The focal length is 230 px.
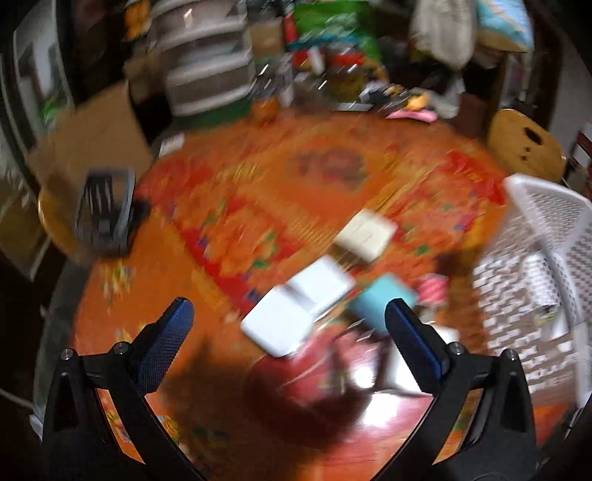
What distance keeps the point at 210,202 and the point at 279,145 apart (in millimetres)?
182

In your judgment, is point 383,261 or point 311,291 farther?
point 383,261

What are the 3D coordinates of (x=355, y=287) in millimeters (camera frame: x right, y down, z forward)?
(68, 55, 221)

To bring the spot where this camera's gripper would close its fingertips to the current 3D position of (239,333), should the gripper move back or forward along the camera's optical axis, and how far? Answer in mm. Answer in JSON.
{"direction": "forward", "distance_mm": 68}

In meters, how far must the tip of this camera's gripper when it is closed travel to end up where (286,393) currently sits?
0.106

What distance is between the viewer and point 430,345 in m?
0.066

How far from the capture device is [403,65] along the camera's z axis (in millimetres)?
820

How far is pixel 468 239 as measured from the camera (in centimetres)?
23.9

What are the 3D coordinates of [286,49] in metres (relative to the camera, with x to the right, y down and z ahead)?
(-0.009, -0.830, 0.785)

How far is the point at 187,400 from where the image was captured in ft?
0.505

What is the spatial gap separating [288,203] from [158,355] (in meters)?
0.260

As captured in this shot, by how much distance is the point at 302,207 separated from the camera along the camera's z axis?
0.990 ft

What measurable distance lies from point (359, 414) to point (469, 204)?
0.335m

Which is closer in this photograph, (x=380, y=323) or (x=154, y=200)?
(x=380, y=323)

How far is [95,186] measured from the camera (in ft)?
0.800

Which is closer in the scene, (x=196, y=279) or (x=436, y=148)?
(x=196, y=279)

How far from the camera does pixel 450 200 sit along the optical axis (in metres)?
0.288

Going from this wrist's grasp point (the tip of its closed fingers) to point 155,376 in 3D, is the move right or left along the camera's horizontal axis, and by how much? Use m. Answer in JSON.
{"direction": "left", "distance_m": 0.051}

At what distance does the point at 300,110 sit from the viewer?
52.9 cm

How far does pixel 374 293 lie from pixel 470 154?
46.9 cm

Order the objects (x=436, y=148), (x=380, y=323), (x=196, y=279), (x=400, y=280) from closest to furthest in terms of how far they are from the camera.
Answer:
(x=380, y=323) → (x=400, y=280) → (x=196, y=279) → (x=436, y=148)

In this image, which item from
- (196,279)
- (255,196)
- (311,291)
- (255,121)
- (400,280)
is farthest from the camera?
(255,121)

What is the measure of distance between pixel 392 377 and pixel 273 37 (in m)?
1.065

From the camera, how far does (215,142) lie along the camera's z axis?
18.18 inches

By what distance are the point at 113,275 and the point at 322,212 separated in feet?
1.013

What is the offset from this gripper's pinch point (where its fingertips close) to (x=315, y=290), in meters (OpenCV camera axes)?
(0.023, 0.015, 0.061)

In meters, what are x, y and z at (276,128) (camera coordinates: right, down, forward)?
(-0.027, -0.233, 0.473)
